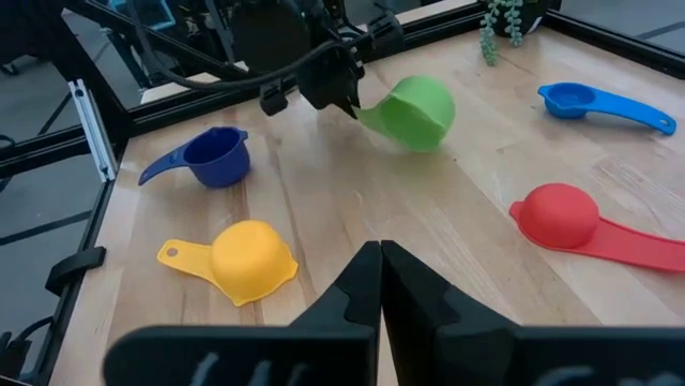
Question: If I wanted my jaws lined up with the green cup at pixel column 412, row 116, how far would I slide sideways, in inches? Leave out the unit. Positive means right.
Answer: 2.3

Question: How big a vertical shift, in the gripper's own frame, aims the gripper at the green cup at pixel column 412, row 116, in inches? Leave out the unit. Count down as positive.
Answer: -0.3

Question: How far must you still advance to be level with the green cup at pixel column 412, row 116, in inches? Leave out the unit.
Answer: 10.2

